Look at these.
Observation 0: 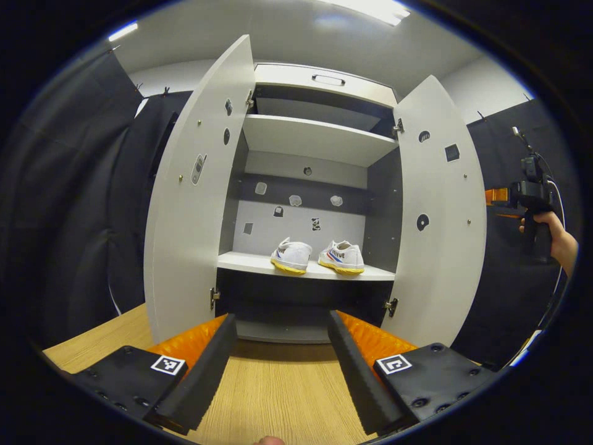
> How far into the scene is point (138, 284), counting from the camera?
about 71.5 cm
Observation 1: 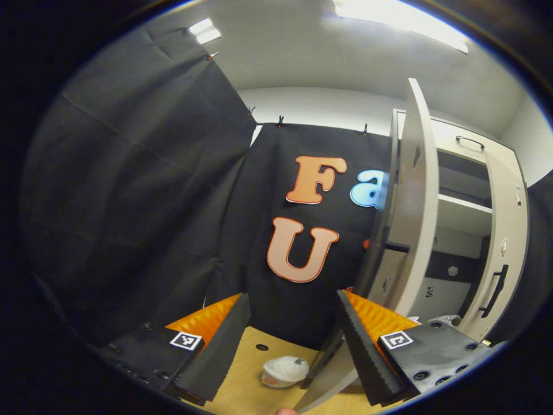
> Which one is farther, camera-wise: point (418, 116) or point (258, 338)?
point (258, 338)
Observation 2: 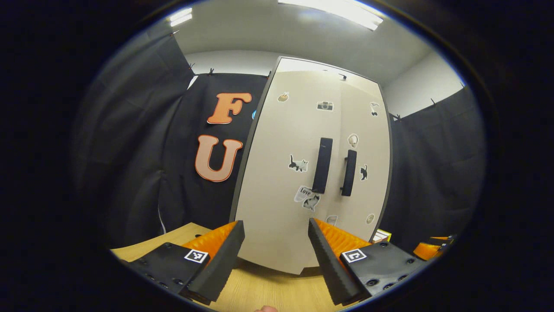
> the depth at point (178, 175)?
about 77.3 cm
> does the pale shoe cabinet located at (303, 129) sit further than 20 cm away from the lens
yes
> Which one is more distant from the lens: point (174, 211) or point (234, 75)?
point (234, 75)
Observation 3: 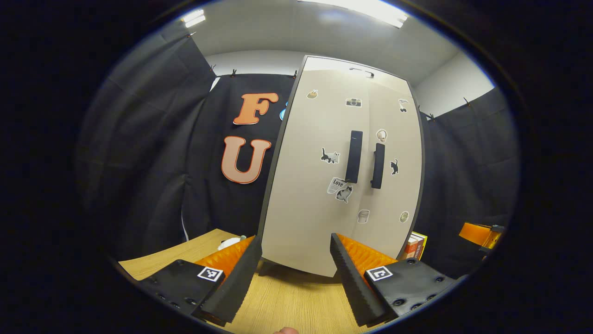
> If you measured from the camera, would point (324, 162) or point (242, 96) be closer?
point (324, 162)
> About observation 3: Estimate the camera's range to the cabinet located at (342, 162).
about 37.6 cm
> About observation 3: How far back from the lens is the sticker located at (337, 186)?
about 37.0 cm
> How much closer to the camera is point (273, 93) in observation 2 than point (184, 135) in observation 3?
30.0 cm
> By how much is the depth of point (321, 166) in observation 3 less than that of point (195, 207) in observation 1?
37.0 cm
